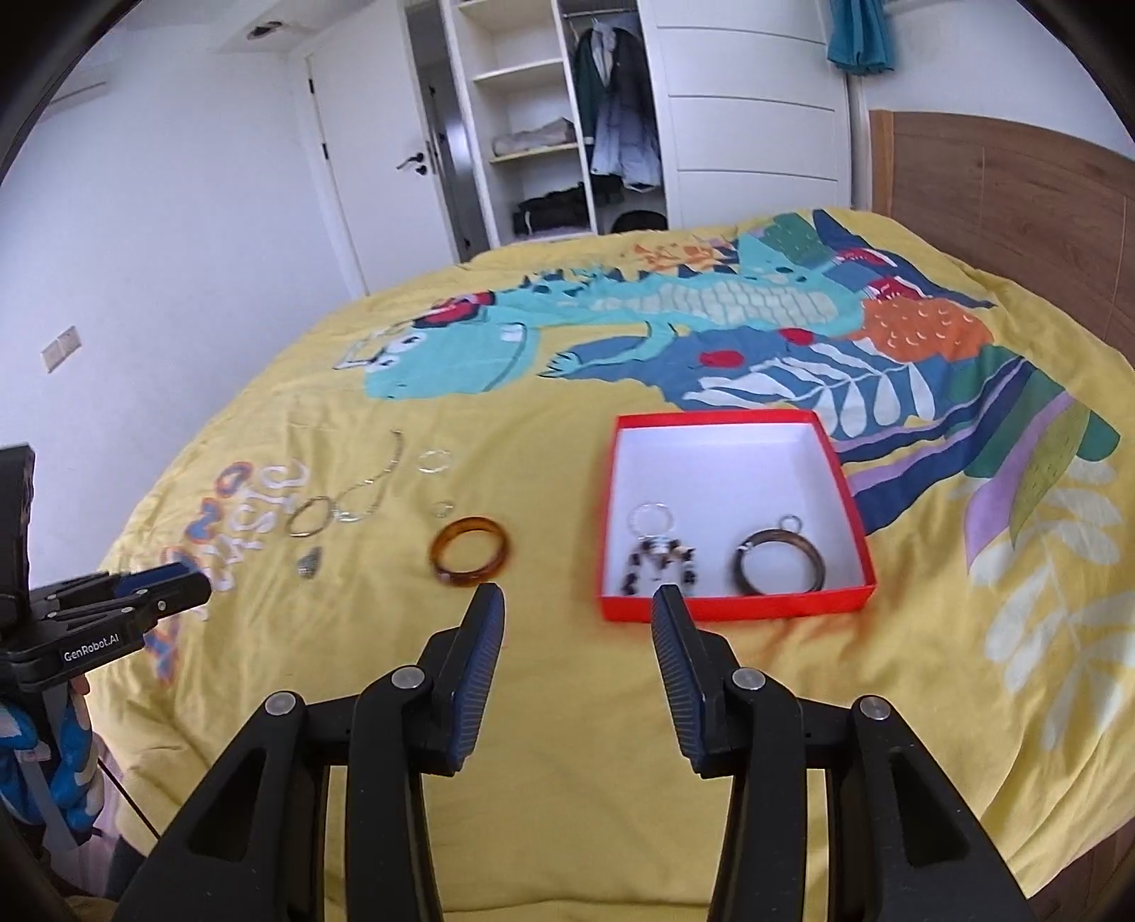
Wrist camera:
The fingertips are 0.175 metres off the bed.
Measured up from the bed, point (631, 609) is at 0.016 metres.
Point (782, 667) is 0.000 metres above the bed.
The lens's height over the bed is 0.290 metres.
